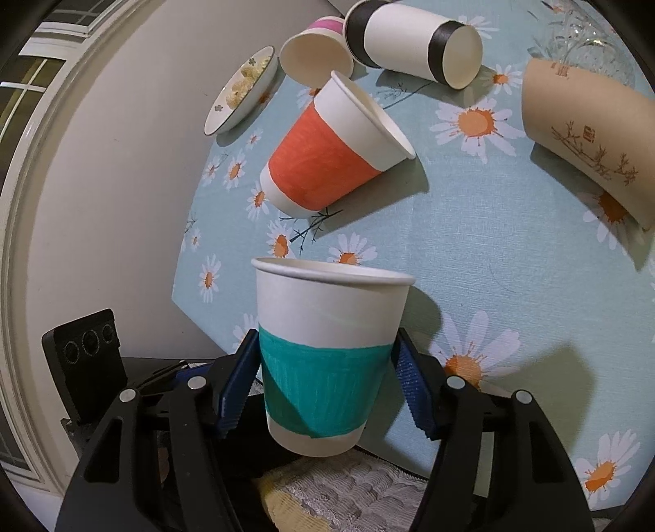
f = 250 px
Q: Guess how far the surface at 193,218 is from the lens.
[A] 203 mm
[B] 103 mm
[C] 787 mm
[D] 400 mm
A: [D] 400 mm
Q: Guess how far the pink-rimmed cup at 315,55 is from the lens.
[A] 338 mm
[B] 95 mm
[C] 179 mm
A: [C] 179 mm
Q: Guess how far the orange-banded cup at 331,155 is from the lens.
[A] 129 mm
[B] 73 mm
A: [A] 129 mm
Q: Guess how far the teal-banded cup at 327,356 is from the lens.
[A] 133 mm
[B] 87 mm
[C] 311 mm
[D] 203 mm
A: [B] 87 mm
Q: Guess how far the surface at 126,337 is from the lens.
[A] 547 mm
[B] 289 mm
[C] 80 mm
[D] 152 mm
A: [A] 547 mm
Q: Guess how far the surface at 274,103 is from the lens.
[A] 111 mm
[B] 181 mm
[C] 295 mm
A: [C] 295 mm
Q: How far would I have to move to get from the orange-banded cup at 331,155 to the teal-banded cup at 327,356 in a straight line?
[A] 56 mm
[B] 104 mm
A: [B] 104 mm
